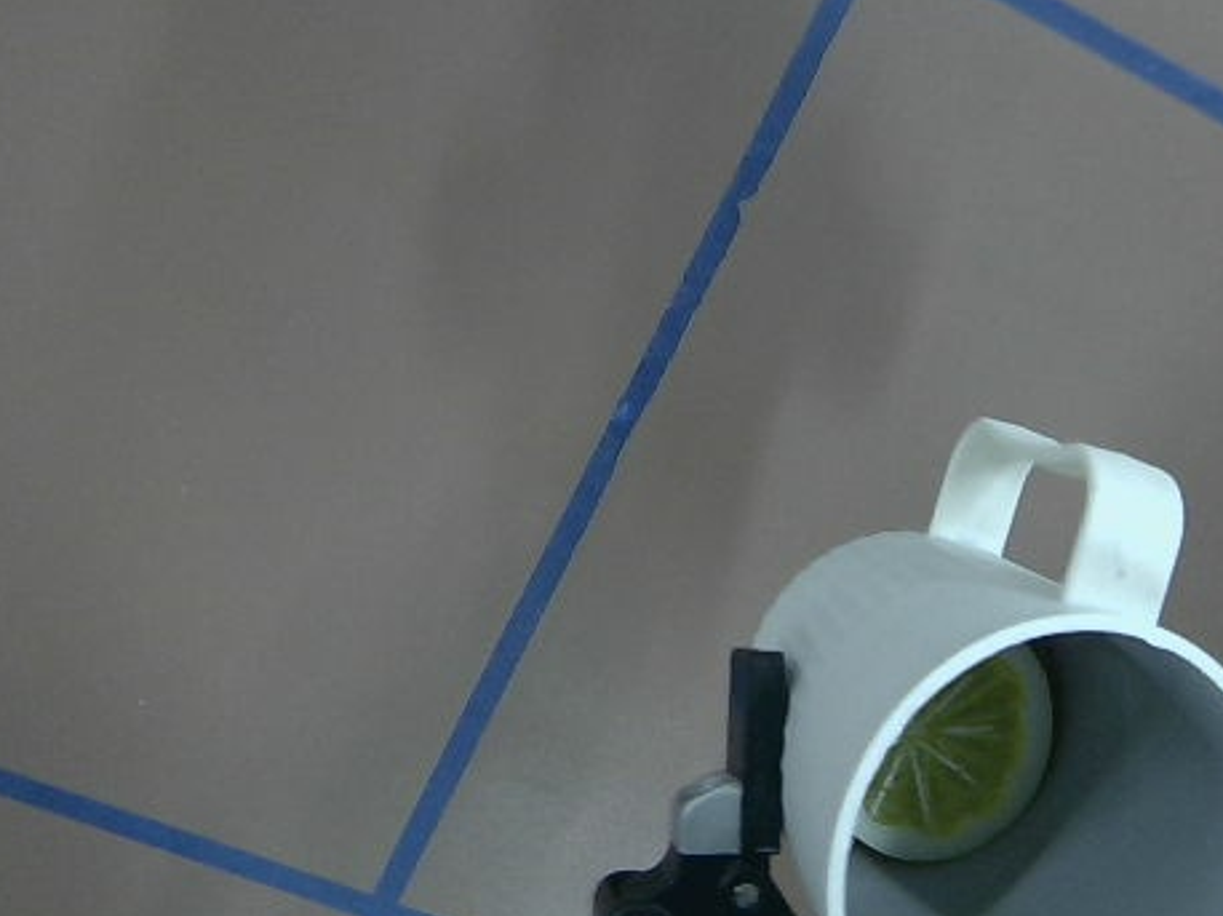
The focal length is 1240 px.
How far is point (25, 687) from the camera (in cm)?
42.7
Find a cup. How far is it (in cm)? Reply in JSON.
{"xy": [1149, 858], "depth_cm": 23.2}
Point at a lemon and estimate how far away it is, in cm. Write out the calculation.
Location: (965, 765)
Edges: (880, 851), (1046, 685)
Size in pixels = √((1046 - 880)² + (851 - 685)²) = 235 px
Actual size ≈ 4.9 cm
Depth = focal length · actual size / size in pixels = 1240 · 4.9 / 235 = 25.9 cm
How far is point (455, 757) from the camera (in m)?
0.452
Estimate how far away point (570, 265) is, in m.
0.419
